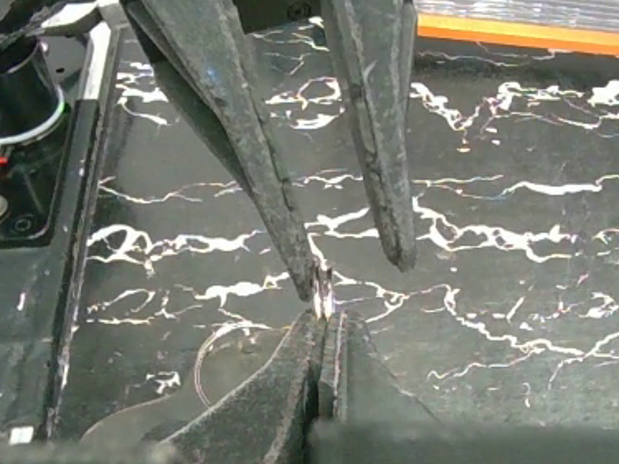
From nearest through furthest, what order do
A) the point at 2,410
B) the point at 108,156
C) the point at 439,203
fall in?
the point at 2,410
the point at 439,203
the point at 108,156

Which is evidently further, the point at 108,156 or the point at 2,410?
the point at 108,156

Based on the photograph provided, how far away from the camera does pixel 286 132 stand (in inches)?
18.85

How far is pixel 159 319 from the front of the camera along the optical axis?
389mm

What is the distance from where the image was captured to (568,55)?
529mm

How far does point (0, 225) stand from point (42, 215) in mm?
23

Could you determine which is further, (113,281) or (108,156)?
(108,156)

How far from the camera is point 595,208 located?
1.422 ft

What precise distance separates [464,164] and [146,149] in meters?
0.20

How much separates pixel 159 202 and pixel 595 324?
263mm

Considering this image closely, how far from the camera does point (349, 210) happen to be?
1.426ft

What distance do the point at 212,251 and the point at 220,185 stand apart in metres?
0.05

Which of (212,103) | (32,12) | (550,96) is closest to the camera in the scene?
(212,103)

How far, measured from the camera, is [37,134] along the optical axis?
45.5cm

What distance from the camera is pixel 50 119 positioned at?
1.503 feet

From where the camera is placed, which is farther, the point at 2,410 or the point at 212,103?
the point at 2,410

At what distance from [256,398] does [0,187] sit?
391 millimetres

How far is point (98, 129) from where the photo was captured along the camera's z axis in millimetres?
482

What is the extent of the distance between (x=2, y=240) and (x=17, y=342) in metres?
0.07

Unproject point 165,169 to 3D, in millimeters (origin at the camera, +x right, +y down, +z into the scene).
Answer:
(-89, -39, 459)

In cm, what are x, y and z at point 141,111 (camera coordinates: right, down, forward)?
(-11.2, -8.1, 49.2)

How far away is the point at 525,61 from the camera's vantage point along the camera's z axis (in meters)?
0.52

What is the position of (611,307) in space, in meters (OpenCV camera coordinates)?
(0.169, 0.042, 0.388)
